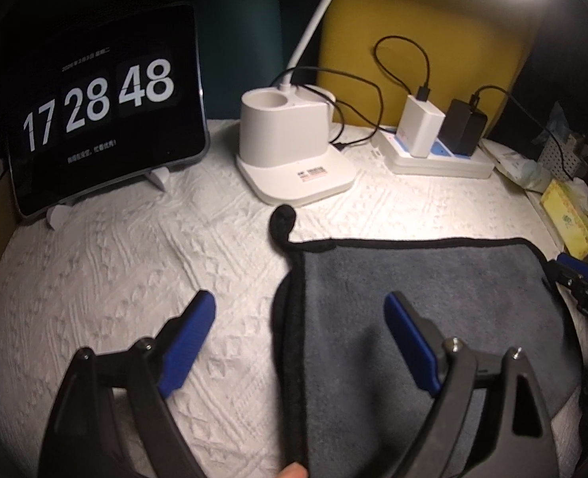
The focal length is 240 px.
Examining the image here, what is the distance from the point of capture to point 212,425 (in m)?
0.099

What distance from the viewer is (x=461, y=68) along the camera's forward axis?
0.193m

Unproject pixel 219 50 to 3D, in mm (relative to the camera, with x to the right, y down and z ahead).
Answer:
(-81, -200, 194)

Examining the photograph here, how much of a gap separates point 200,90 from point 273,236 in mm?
161

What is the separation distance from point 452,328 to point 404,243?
0.253 ft

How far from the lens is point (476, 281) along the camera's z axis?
0.160m

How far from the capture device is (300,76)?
24.3 cm

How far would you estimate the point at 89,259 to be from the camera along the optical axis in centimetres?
14.9

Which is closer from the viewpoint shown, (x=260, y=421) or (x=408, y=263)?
(x=260, y=421)

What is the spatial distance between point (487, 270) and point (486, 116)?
0.647 ft

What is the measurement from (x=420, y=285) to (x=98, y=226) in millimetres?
272

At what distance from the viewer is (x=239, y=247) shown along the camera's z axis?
17.3 cm

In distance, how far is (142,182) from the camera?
207 millimetres

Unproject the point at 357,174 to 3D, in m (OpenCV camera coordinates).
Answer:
(0.065, -0.067, 0.239)

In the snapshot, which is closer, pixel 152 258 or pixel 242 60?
pixel 152 258

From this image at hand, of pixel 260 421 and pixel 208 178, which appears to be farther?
pixel 208 178

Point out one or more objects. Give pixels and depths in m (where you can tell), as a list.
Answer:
- clock screen (100, 112)
- bare white tablecloth (140, 259): 0.156 m
- grey towel (425, 303): 0.148 m
- power strip (437, 159): 0.242 m

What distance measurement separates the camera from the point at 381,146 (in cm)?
26.6
